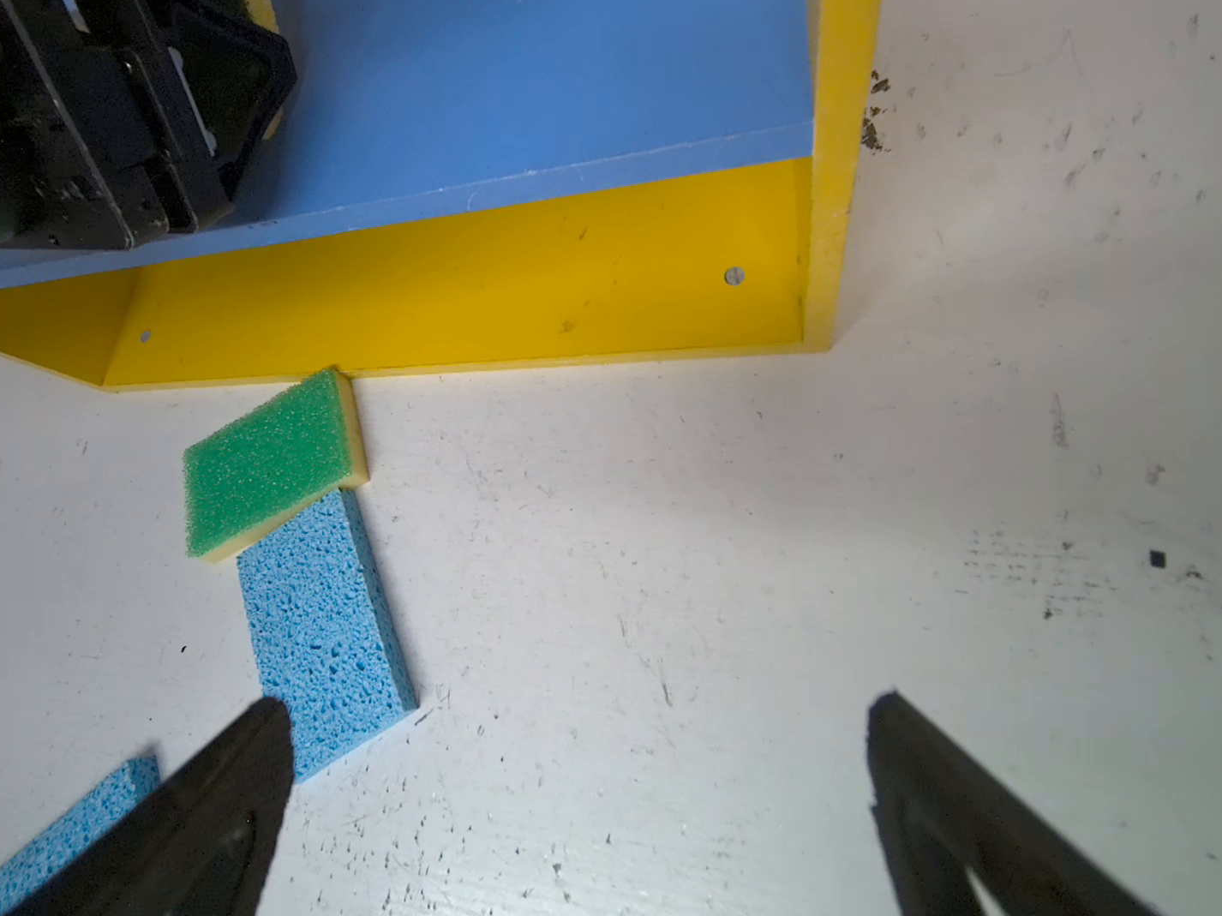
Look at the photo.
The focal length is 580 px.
**Would taping a card over the right half of the image leave the blue sponge near 317,610 mostly uncovered?**
yes

**Seen through the front of a slide of this image, which side holds the green sponge near 288,453, left or right?**
left

